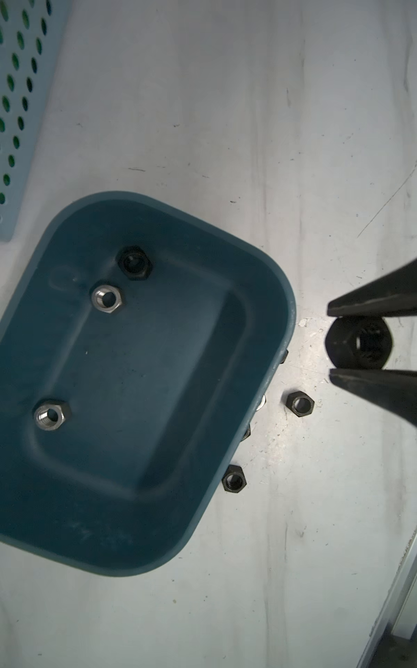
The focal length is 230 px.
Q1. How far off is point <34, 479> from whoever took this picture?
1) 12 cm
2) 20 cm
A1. 2

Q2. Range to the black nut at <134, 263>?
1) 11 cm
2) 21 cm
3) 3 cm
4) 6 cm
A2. 2

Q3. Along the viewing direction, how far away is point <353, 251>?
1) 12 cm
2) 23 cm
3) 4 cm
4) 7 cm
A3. 2

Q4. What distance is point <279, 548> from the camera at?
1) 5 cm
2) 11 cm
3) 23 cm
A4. 3

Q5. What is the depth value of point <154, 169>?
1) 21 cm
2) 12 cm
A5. 1

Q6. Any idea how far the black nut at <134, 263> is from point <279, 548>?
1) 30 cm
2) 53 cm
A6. 1

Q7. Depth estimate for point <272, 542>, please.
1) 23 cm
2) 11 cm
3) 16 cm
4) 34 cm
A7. 1

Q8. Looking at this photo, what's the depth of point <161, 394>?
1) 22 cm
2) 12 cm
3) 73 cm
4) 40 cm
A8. 1

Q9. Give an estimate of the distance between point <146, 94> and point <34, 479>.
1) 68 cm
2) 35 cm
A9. 2

